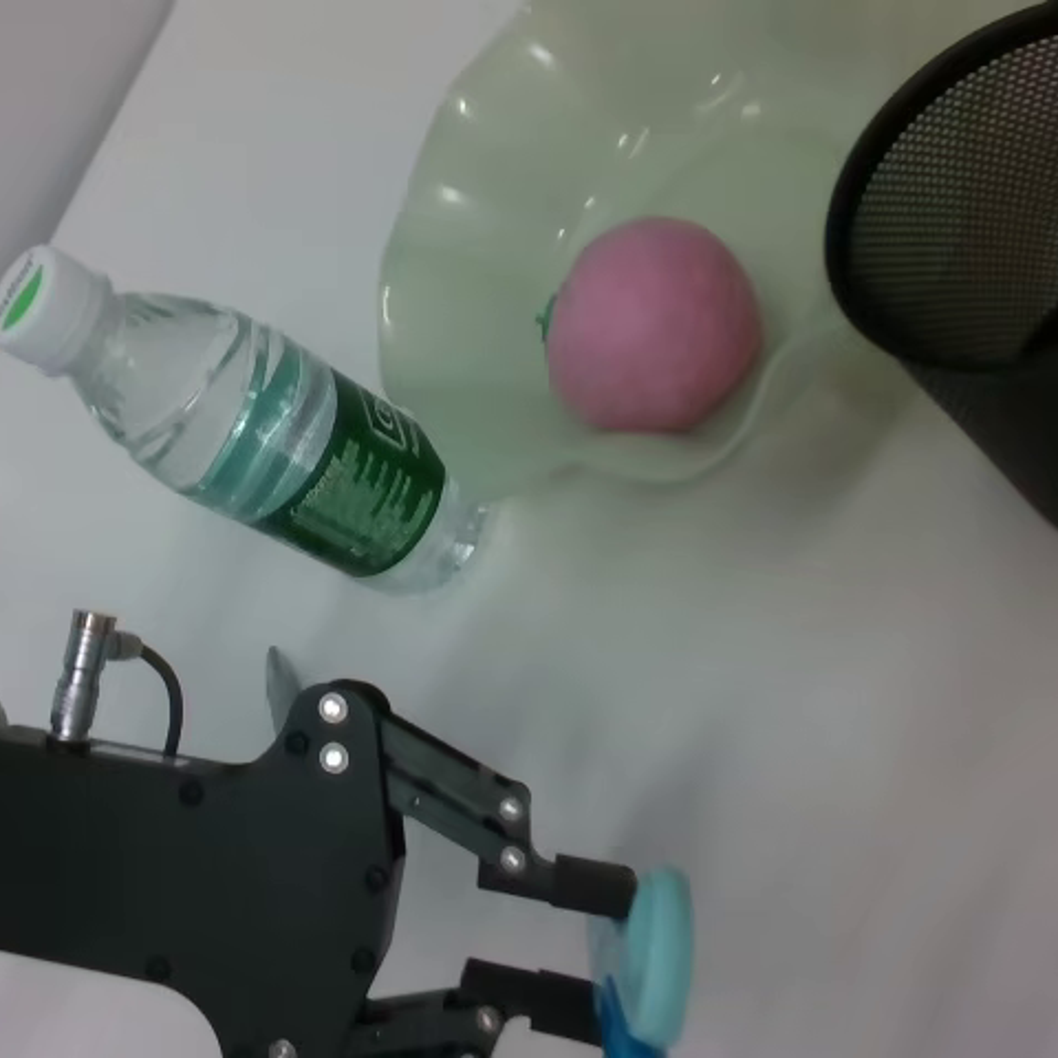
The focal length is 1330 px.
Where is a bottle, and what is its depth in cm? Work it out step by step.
Location: (219, 406)
Opposite edges: (196, 498), (279, 333)
Span in the image = √((279 − 196)² + (498 − 333)²) = 185 px
True span ≈ 5.7 cm
Distance = focal length × true span ÷ span in the image = 1330 × 5.7 ÷ 185 = 41.0 cm
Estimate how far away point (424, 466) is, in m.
0.442
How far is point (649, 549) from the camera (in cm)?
41.7
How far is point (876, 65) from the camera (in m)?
0.414
